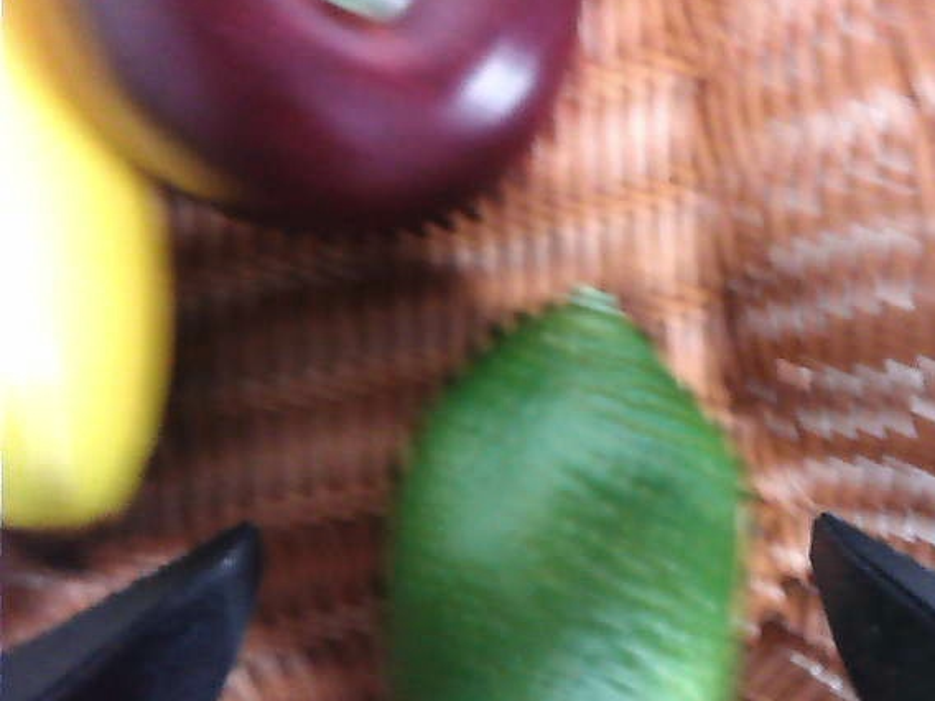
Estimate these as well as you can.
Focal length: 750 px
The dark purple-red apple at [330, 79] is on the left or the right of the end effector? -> Left
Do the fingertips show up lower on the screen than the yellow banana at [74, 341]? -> Yes
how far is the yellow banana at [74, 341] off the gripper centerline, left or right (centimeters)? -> 6.2 cm left
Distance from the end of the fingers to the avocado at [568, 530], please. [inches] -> 0.9 in
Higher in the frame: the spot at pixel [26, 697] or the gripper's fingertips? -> The gripper's fingertips
